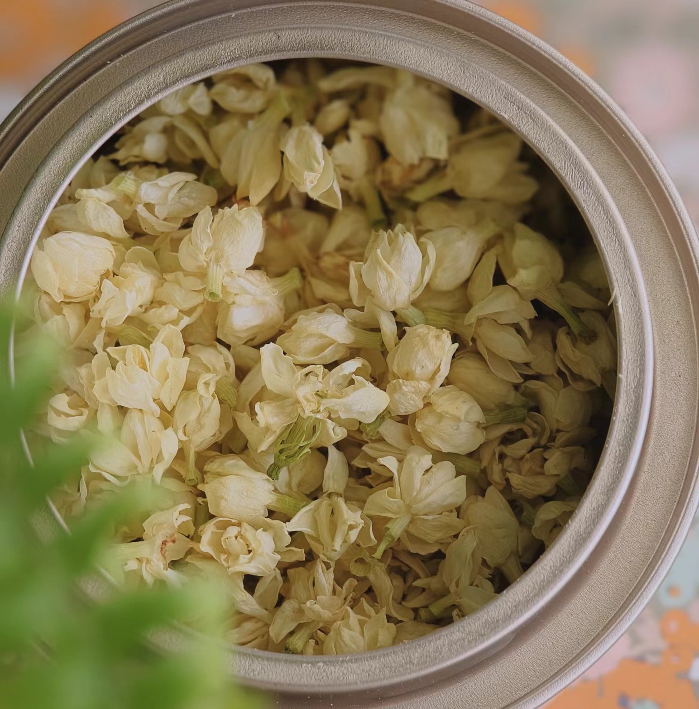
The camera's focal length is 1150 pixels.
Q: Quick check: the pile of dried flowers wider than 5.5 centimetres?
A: Yes.
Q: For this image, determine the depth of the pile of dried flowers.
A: Approximately 14.6 centimetres.
